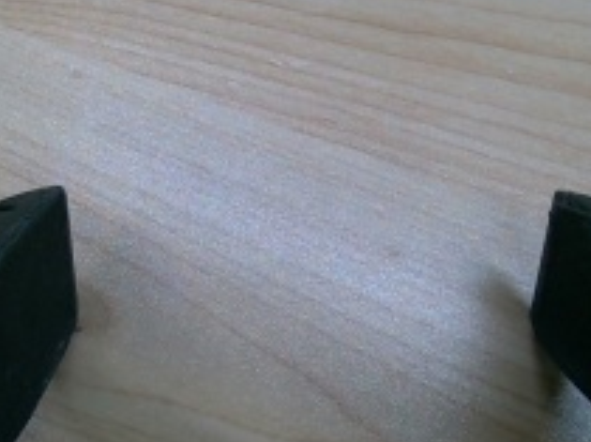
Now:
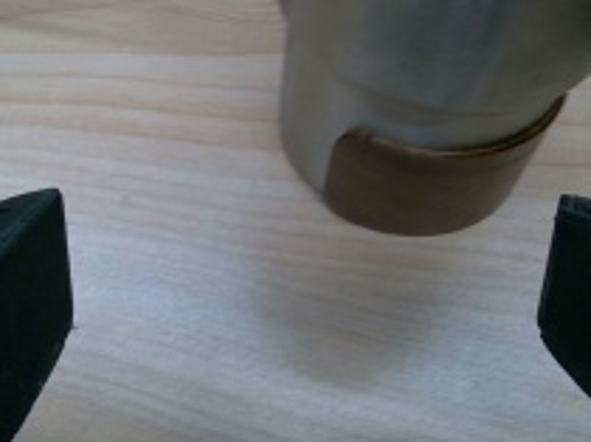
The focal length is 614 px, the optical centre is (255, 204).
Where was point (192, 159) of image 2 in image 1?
out of view
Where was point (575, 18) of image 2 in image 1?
moved
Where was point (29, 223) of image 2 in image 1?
on the gripper
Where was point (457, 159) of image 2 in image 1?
out of view
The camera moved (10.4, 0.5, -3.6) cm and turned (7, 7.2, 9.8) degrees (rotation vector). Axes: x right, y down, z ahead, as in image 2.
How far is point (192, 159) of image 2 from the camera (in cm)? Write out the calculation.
Match in image 1: out of view, so can't triangulate
Depth by eye ≈ 16.5 cm
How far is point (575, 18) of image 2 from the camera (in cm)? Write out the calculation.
Match in image 1: it moved, so can't triangulate
Depth by eye ≈ 9.8 cm
